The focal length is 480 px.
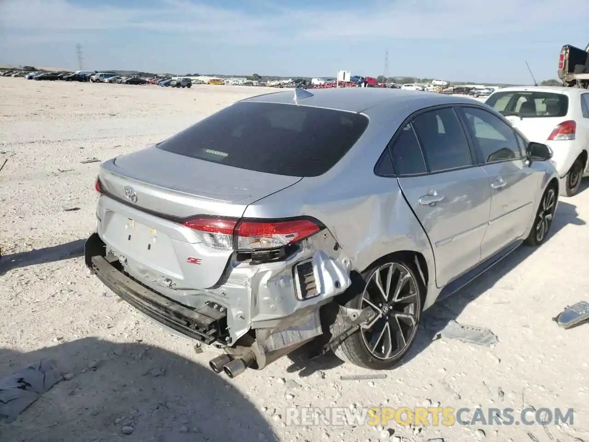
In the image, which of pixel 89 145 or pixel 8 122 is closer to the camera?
pixel 89 145

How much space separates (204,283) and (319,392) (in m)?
1.09

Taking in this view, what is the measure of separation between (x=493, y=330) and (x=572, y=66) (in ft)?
36.1

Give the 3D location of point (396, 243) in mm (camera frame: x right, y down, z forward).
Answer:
(630, 137, 2943)

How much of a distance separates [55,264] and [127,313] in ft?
4.12

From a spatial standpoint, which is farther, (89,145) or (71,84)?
(71,84)

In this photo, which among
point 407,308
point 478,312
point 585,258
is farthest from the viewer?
point 585,258

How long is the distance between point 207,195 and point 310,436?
1.42m

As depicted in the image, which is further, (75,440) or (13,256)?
(13,256)

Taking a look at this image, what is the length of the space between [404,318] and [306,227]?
4.05ft

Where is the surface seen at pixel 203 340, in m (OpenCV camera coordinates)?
(-0.47, 0.62, 2.46)

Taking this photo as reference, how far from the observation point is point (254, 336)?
2.45m

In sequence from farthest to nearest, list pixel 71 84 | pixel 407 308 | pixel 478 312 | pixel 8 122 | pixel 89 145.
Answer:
pixel 71 84, pixel 8 122, pixel 89 145, pixel 478 312, pixel 407 308

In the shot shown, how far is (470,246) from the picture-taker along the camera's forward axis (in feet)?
12.3

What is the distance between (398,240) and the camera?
9.68 feet

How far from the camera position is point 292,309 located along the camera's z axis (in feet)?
7.86

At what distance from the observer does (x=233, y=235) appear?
2.33m

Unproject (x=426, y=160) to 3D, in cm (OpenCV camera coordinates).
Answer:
(92, -42, 333)

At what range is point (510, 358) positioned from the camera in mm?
3336

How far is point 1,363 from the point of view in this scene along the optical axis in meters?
3.04

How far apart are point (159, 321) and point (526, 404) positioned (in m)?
2.24

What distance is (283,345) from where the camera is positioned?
2.49 metres

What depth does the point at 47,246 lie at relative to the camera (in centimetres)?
489
